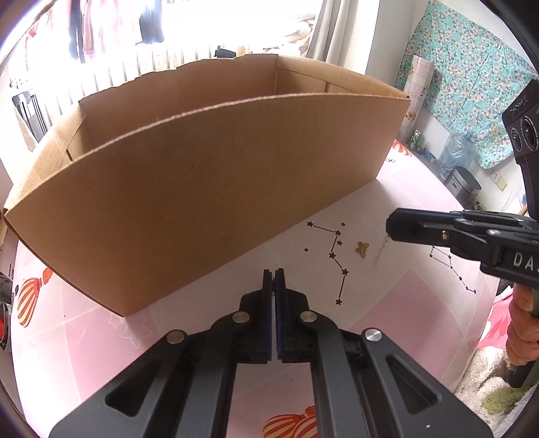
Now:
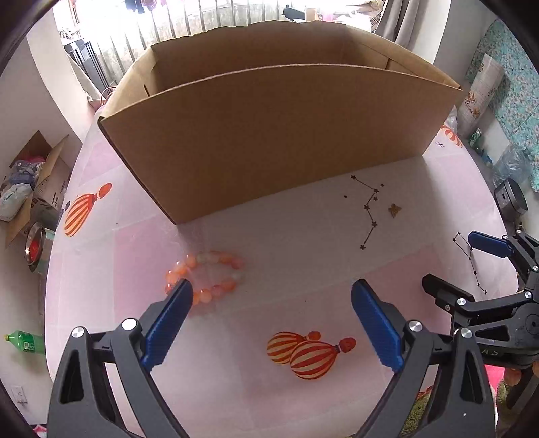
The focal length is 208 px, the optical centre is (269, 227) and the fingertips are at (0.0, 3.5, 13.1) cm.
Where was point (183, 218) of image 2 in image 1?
[130, 309]
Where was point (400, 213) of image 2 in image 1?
[369, 249]
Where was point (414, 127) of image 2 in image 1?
[367, 150]
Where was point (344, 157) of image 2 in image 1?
[296, 204]
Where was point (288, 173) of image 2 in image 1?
[237, 239]
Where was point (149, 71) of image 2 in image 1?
[74, 132]
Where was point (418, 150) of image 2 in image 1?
[373, 174]
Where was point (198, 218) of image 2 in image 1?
[145, 307]
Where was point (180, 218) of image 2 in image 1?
[125, 309]
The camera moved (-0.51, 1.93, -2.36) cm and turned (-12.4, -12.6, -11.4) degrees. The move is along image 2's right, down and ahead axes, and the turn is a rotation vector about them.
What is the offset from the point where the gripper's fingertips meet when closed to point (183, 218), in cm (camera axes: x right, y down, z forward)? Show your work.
Same point in image 1: (130, 309)
Lens distortion: too large to triangulate
Estimated depth: about 16.0 cm
Right of the camera: about -7.0 cm
Down from the camera: about -0.7 cm
From the fingertips = (right, down, depth) - fingertips = (-7.0, -0.7, 16.0) - (0.0, 3.5, 13.1) = (-7.0, -4.2, 2.9) cm
If I closed now, would that point be between the fingertips? no
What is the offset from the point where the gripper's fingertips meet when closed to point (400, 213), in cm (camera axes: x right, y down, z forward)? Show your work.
Same point in image 1: (369, 249)
Lens distortion: too large to triangulate
Estimated depth: about 16.7 cm
Right of the camera: about 12.3 cm
Down from the camera: about -1.4 cm
From the fingertips = (right, down, depth) - fingertips = (12.3, -1.4, 16.7) - (0.0, 3.5, 13.1) = (12.3, -4.9, 3.6) cm
If I closed now, would that point be between the fingertips? no
